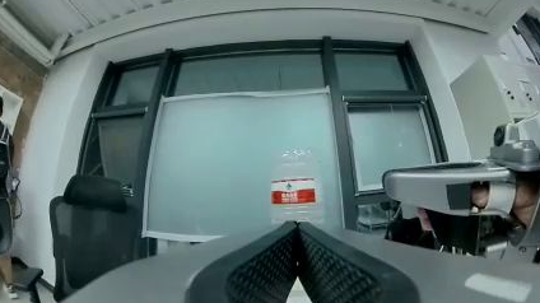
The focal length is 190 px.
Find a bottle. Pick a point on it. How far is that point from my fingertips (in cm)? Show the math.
Where the fingertips would meet: at (307, 220), depth: about 11.0 cm
Bottle: at (296, 197), depth: about 72.5 cm
Forward = object depth - fingertip depth = 72.5 - 11.0 = 61.5 cm
Right of the fingertips: about -0.1 cm
Down from the fingertips: about 20.5 cm
Distance = sqrt(forward^2 + right^2 + down^2) = sqrt(61.5^2 + (-0.1)^2 + 20.5^2) = 64.8 cm
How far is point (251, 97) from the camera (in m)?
1.607
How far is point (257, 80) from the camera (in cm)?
173.1
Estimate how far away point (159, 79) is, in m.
1.563
